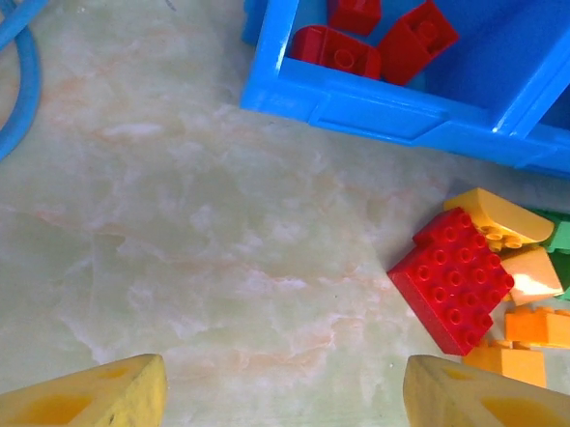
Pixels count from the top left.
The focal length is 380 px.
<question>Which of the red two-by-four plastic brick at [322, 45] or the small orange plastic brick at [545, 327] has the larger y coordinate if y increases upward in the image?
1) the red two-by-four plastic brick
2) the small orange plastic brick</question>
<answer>1</answer>
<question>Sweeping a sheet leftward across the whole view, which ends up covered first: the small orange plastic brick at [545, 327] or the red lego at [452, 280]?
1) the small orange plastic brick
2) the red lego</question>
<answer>1</answer>
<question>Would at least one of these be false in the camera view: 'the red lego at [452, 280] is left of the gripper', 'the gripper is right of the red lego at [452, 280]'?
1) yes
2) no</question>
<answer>1</answer>
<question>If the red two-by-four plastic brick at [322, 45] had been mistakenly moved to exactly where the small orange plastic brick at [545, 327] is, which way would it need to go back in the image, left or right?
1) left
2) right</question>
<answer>1</answer>
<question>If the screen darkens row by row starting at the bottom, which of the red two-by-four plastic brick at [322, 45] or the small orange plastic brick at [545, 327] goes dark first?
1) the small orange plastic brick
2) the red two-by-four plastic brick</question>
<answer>1</answer>
